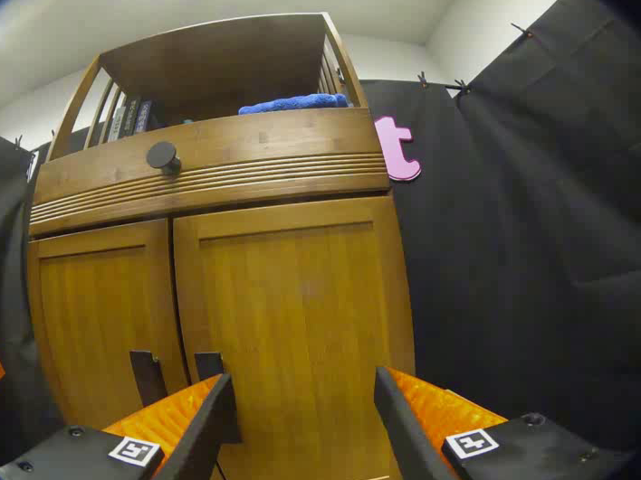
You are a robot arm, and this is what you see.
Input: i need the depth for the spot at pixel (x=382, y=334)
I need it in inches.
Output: 12.6
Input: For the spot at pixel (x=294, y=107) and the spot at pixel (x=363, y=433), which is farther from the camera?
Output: spot at pixel (x=294, y=107)
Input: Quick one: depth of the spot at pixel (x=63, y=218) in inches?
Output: 12.0
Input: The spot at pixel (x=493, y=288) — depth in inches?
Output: 35.7
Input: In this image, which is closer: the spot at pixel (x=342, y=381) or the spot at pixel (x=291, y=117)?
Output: spot at pixel (x=342, y=381)
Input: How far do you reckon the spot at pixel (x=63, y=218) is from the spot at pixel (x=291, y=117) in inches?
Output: 15.0
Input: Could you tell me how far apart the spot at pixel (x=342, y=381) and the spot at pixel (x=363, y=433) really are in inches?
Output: 3.9
